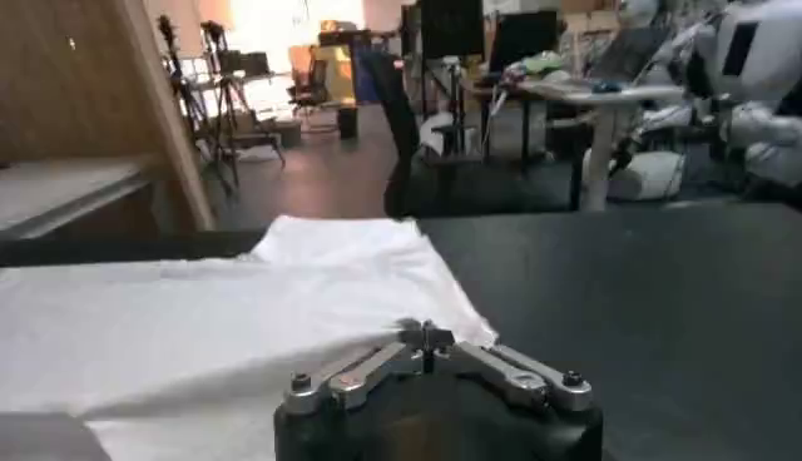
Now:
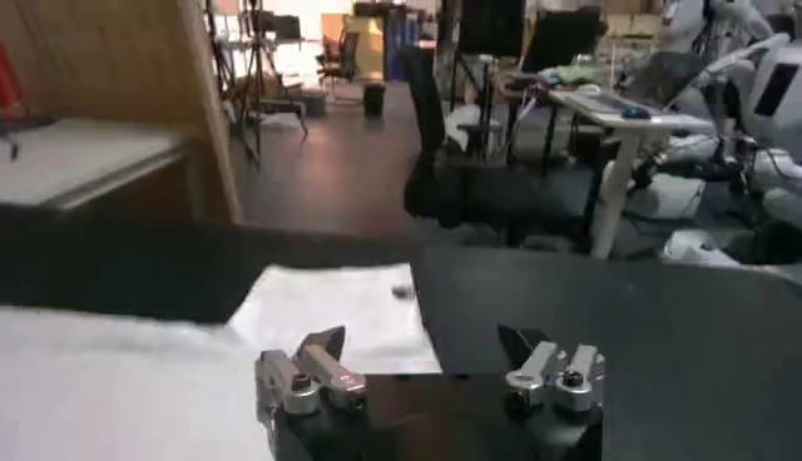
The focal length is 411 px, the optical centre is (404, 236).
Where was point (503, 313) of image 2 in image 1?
[493, 274]
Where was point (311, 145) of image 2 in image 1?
[290, 173]
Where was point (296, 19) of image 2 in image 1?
[263, 55]
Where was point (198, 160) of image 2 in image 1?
[165, 188]
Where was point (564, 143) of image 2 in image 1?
[541, 139]
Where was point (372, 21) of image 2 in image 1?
[339, 49]
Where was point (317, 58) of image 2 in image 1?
[288, 90]
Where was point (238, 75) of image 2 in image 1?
[210, 115]
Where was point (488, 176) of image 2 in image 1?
[467, 173]
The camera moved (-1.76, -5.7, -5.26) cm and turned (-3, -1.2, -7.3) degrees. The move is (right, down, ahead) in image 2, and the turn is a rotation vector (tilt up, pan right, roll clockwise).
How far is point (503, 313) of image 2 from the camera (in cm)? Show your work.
In image 1: (493, 274)
Lens distortion: small
Corrected for the turn = (493, 274) rotated by (3, 1.2, 7.3) degrees = (497, 264)
Disparity in y = 264 - 313 = -49 px
Pixels from centre = 264 - 236 = 28 px
Depth = (focal length · move down - pixels from centre · move ahead) / disparity = (411 · (-5.7) - 28 · (-5.26)) / (-49) = (-2342.7 - (-147.28)) / (-49) = -2195.42 / (-49) = 44.8 cm
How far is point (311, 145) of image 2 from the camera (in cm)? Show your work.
In image 1: (290, 173)
Lens distortion: small
Corrected for the turn = (290, 173) rotated by (3, 1.2, 7.3) degrees = (308, 138)
Disparity in y = 138 - 145 = -7 px, too small to triangulate
Depth ≈ 399.5 cm
